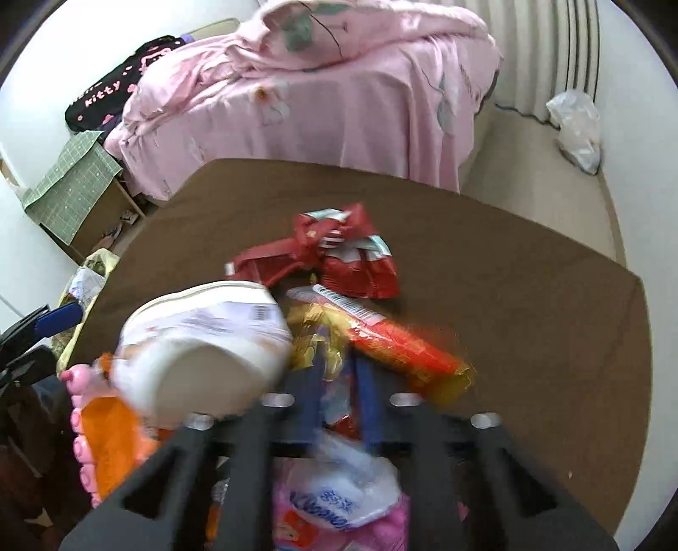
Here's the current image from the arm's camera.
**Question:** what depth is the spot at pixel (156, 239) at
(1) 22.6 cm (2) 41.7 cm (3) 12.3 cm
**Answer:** (1) 22.6 cm

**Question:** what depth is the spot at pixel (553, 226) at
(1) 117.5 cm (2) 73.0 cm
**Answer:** (2) 73.0 cm

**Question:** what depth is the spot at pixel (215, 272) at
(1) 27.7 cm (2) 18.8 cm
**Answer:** (2) 18.8 cm

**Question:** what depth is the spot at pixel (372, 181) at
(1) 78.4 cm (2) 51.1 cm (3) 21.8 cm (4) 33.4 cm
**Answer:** (3) 21.8 cm

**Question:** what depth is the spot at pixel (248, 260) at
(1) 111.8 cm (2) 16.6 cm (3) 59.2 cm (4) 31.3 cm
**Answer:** (2) 16.6 cm

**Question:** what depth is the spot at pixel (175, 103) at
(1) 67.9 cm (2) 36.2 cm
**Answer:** (2) 36.2 cm

